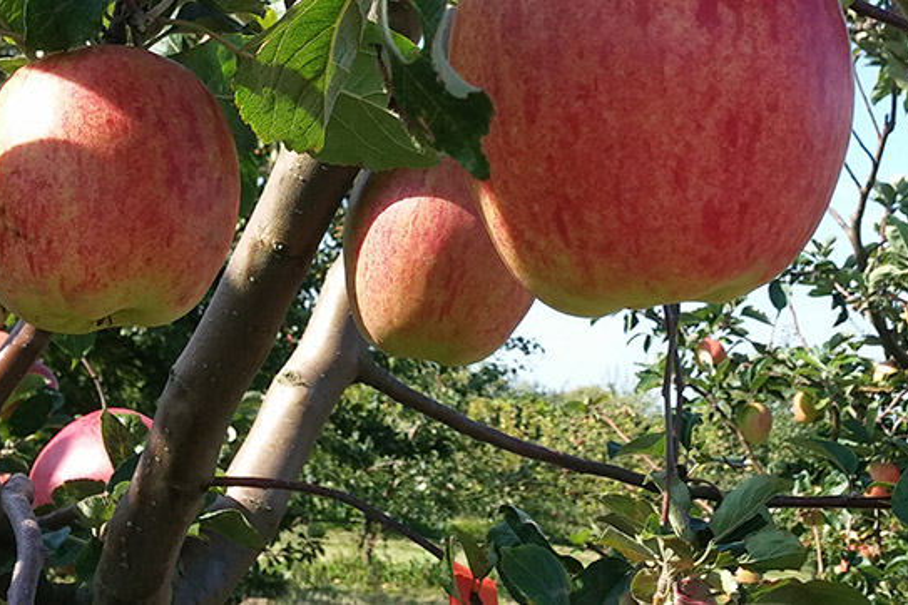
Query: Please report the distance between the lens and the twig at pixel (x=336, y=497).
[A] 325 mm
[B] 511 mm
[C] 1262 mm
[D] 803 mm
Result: D
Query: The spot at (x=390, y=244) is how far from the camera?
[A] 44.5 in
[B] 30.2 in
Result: B
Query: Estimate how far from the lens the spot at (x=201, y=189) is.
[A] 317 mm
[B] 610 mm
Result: B
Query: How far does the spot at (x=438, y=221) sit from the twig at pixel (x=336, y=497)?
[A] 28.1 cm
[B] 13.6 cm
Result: B
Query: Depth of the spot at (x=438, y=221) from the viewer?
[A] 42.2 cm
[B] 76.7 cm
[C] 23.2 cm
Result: B
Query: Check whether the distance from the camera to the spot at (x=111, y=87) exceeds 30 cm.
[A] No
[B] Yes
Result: B
